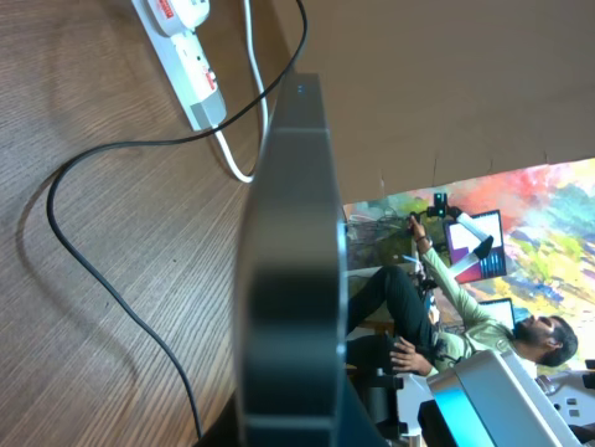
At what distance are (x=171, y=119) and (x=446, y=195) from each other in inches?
87.61

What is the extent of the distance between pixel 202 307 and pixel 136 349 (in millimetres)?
98

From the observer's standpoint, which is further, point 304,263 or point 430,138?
point 430,138

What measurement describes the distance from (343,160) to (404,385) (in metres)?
0.500

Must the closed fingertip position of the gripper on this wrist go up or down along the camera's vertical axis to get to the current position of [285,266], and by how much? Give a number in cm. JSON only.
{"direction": "up", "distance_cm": 2.8}

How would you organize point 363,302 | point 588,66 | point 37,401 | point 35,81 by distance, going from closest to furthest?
point 37,401 → point 35,81 → point 588,66 → point 363,302

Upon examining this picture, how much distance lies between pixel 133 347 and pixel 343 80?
63.7cm

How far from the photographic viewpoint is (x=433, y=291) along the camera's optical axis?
2.153 m

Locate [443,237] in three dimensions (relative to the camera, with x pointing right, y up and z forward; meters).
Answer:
(0.875, -0.086, 2.409)

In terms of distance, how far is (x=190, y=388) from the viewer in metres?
0.383

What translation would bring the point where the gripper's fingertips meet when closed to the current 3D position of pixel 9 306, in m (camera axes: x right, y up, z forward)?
(-0.177, -0.017, 0.150)

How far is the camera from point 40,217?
27.2 cm

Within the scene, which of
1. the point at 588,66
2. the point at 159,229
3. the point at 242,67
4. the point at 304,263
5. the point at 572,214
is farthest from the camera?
the point at 572,214

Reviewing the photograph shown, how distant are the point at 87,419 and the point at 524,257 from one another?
8.845 ft

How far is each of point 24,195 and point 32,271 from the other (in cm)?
5.0

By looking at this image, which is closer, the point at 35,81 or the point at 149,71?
the point at 35,81

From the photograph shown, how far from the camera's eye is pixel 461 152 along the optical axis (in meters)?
0.818

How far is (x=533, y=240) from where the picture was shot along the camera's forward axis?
2410mm

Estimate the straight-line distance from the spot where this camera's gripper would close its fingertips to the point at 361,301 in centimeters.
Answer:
187.2

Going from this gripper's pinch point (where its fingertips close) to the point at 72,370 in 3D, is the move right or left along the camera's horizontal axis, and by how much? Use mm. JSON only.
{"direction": "left", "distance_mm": 155}

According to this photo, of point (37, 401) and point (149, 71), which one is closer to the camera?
point (37, 401)

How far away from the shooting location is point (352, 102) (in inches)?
31.78

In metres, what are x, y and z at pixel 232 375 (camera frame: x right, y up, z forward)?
(-0.012, -0.029, 0.075)

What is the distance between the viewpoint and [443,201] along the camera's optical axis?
2398 mm

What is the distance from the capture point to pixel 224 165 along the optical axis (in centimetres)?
50.4

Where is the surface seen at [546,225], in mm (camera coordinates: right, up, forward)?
(1466, -11, 2349)

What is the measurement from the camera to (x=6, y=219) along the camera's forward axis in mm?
251
